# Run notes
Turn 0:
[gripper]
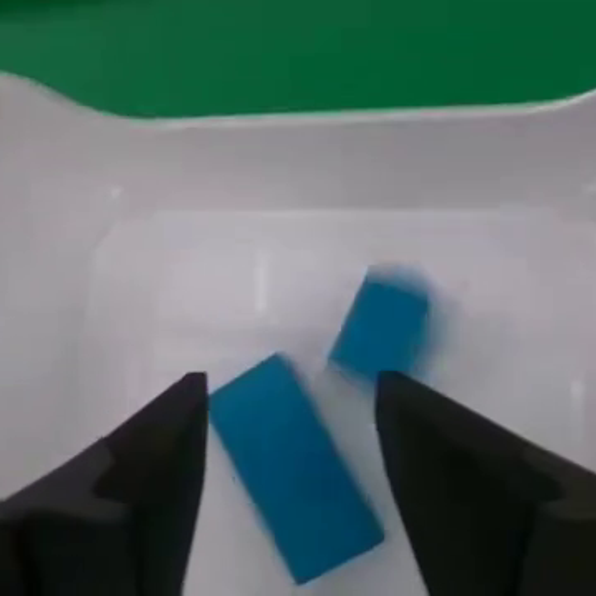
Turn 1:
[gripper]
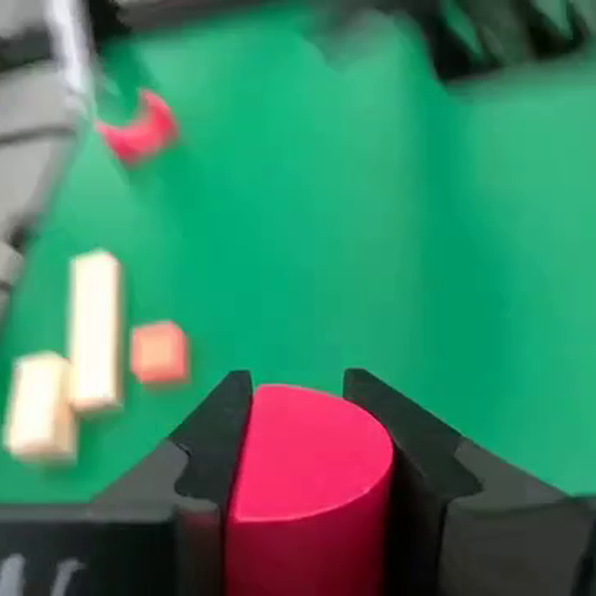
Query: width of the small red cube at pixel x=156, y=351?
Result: Approximately 3.9 centimeters
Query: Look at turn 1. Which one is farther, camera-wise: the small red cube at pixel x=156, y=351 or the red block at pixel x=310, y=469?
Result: The small red cube
